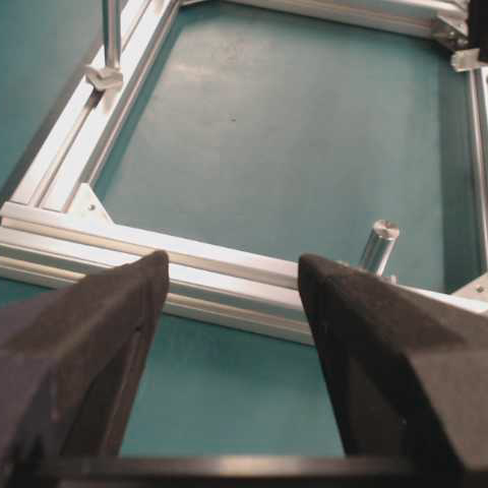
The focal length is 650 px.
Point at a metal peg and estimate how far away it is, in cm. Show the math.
Position in the image: (383, 236)
Edge pixels: (367, 241), (392, 251)
Apparent size = √((392 − 367)² + (251 − 241)²) = 27 px
True size ≈ 1.2 cm
Distance from the camera = focal length × true size ÷ apparent size = 650 × 1.2 ÷ 27 = 28.9 cm
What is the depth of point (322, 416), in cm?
32.0
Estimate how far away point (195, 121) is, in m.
0.462
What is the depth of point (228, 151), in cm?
44.3
